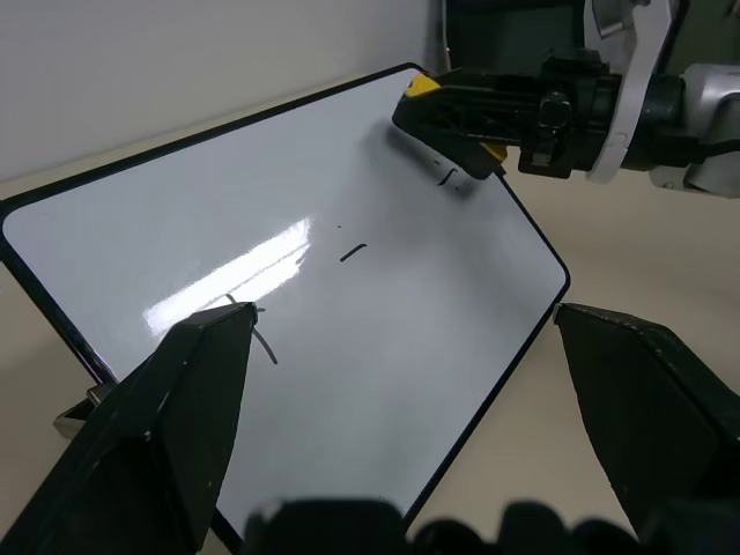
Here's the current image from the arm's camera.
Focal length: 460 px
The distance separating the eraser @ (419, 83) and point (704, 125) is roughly 14.2 centimetres.
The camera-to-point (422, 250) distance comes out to 26.0 centimetres.
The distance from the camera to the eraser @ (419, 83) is 25.2 centimetres.
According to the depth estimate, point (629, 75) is 20.6 centimetres from the camera.
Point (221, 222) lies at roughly 20.2 centimetres from the camera.
